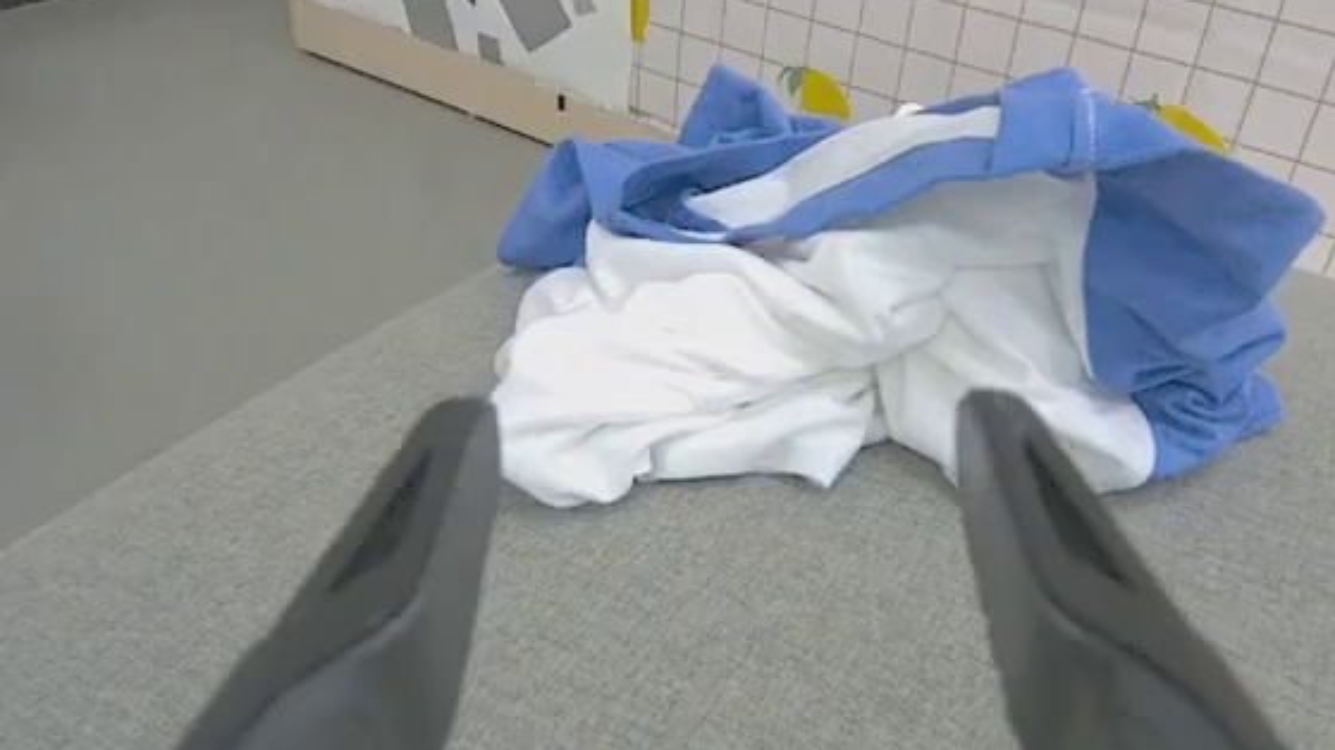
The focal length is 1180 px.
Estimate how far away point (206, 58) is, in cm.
159.3
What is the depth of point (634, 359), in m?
0.33
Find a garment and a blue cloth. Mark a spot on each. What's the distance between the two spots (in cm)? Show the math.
Garment: pixel (820, 275), depth ~ 32.6 cm
Blue cloth: pixel (1202, 228), depth ~ 28.9 cm
Gap in the image plane ~ 9.1 cm
Depth gap = 32.6 - 28.9 = 3.7 cm
Straight-line distance = sqrt(gap in the image plane**2 + depth gap**2) = sqrt(9.1**2 + 3.7**2) = 9.8 cm
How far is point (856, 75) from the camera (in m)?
1.13
